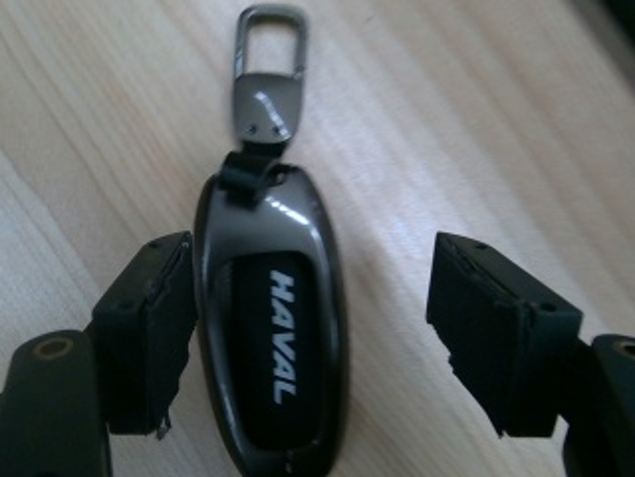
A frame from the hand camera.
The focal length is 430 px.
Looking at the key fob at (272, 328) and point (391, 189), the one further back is point (391, 189).
